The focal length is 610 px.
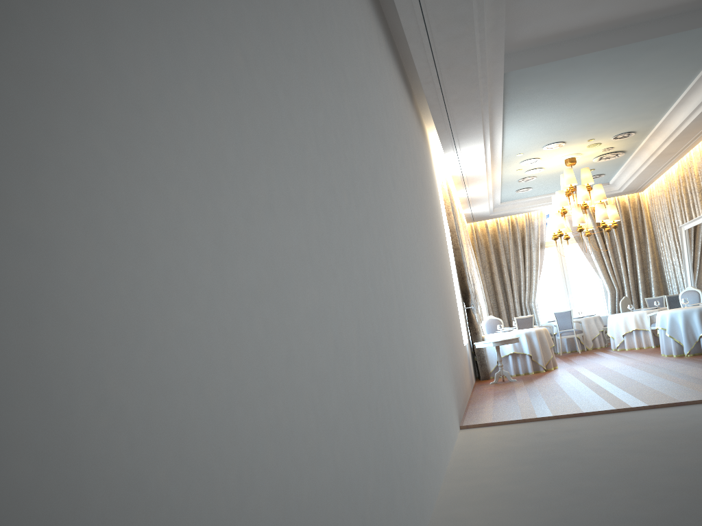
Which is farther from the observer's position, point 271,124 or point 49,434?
point 271,124

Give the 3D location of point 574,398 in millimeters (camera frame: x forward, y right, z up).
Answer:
(7832, 2875, -1744)

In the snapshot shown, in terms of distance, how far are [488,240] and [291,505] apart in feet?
55.7

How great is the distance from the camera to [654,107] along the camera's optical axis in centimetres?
1040

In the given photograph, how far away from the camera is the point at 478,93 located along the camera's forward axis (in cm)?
789

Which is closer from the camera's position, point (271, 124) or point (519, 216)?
point (271, 124)

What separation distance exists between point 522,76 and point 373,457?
22.5 ft

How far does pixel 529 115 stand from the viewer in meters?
9.88

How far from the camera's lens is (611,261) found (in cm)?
1718

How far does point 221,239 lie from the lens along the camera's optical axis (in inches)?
59.5

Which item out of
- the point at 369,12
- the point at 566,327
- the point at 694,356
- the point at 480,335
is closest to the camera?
the point at 369,12

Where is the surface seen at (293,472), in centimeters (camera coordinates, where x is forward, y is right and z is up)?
(172, -16, -59)

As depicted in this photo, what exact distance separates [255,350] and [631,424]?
5.35 metres

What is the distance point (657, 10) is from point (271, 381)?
25.4 ft

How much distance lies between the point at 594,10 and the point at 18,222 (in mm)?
7719

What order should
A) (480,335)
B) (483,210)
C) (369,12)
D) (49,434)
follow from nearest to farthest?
(49,434), (369,12), (480,335), (483,210)

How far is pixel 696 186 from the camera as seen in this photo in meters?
13.2

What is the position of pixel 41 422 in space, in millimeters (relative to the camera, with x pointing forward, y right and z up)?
(837, -426, -220)

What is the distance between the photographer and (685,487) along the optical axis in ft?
12.4

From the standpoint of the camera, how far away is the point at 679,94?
9.94 m

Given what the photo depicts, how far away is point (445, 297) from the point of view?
26.6 ft

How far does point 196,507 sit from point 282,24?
6.16 ft

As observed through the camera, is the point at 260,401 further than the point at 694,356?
No
